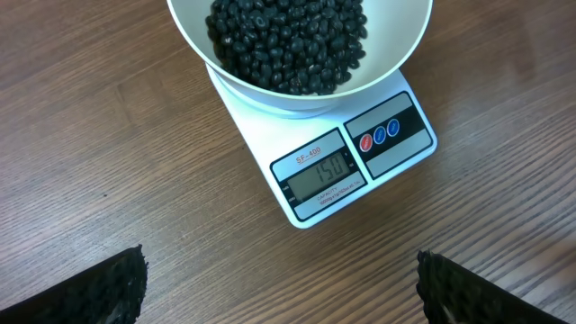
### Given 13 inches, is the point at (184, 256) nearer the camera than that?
yes

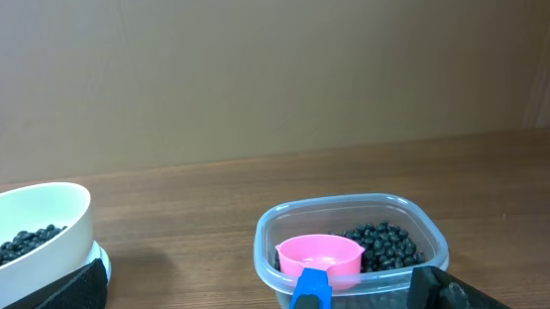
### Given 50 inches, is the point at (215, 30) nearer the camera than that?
yes

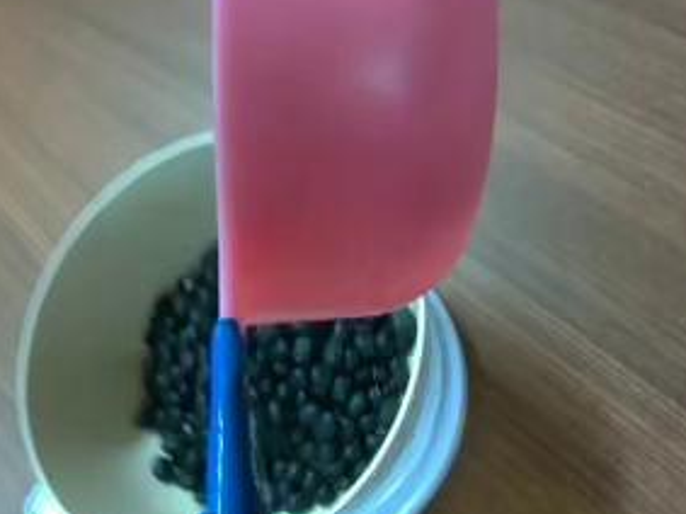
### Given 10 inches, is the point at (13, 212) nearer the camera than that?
no

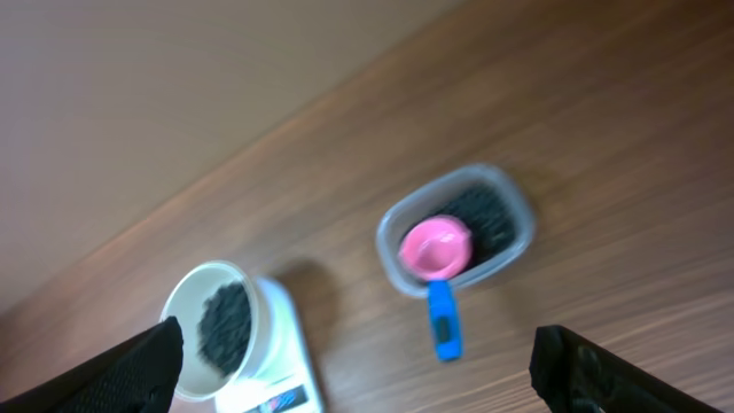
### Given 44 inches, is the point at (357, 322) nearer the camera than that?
yes

